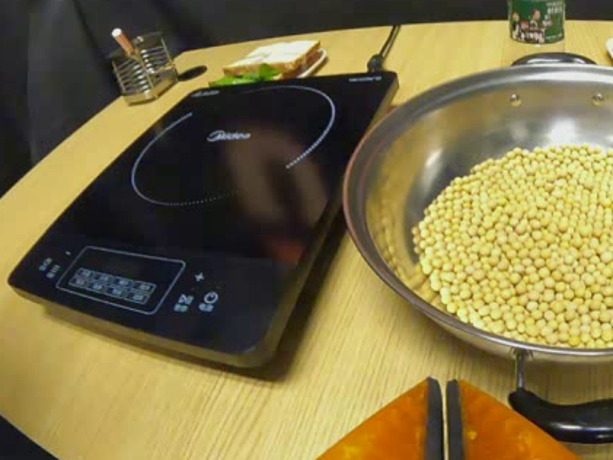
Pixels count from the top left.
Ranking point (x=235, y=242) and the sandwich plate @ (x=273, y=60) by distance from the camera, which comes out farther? From the camera's viewpoint, the farther of point (x=235, y=242) and the sandwich plate @ (x=273, y=60) is the sandwich plate @ (x=273, y=60).
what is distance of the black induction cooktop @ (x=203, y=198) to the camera The camera is separated from the black induction cooktop @ (x=203, y=198) by 0.315 metres.
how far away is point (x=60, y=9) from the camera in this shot The depth of point (x=60, y=9) is 0.784 metres.
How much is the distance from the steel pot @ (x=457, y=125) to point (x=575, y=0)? The Euclidean distance from the steel pot @ (x=457, y=125) to point (x=575, y=0) measures 0.533 metres.
